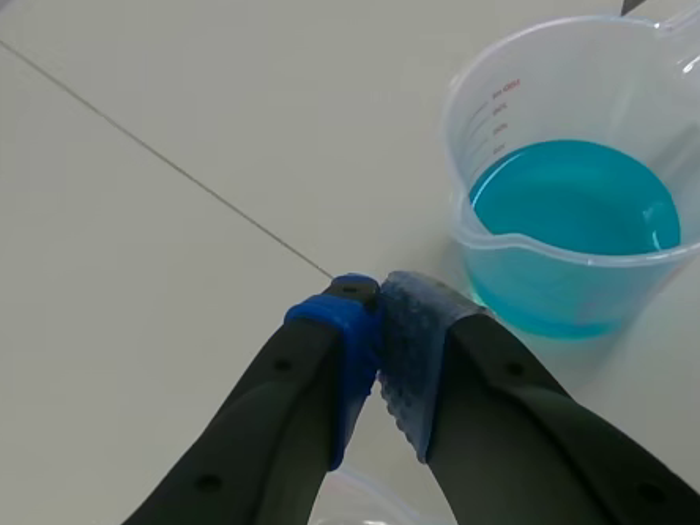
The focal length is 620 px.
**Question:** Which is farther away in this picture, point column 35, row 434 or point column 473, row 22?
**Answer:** point column 473, row 22

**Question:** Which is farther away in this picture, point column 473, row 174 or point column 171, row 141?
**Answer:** point column 171, row 141

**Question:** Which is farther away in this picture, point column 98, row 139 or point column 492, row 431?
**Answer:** point column 98, row 139

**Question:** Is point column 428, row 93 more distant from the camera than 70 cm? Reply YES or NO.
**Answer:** NO

